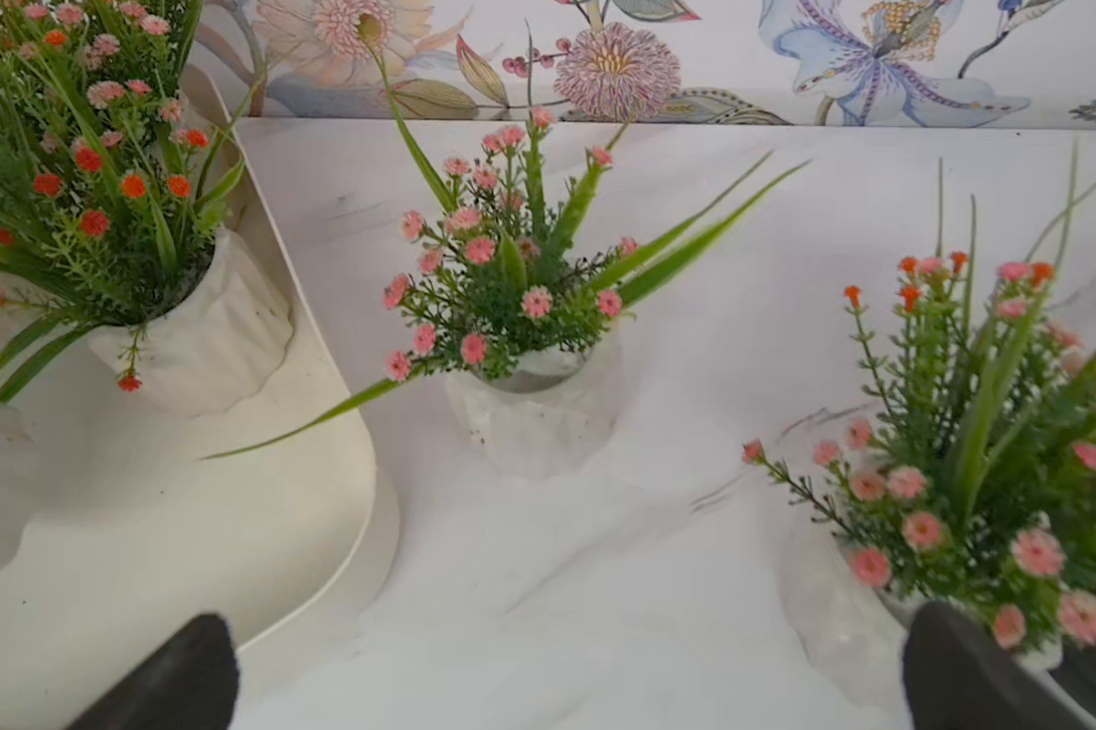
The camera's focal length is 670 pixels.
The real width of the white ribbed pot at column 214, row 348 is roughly 0.085 m.
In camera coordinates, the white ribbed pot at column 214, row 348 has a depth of 0.341 m.
